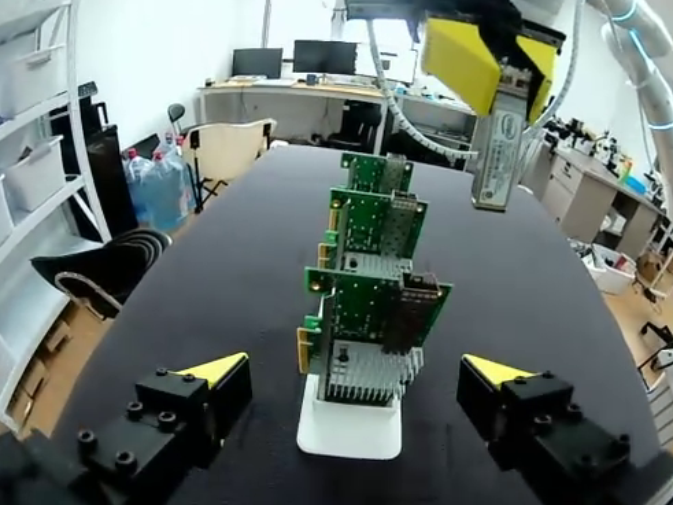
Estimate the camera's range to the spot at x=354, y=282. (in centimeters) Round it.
13cm.
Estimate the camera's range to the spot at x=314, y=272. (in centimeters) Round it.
13cm.
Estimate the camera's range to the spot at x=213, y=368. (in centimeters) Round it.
9cm.
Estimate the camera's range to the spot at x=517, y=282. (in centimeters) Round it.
35cm.
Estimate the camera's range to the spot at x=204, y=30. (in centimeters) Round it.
196cm.
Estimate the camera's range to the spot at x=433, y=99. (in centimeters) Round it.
216cm.
